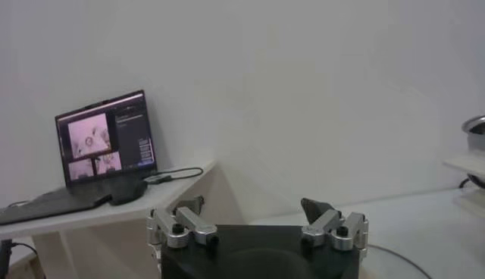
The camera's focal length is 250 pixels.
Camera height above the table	34.2 cm
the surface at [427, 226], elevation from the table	0.0 cm
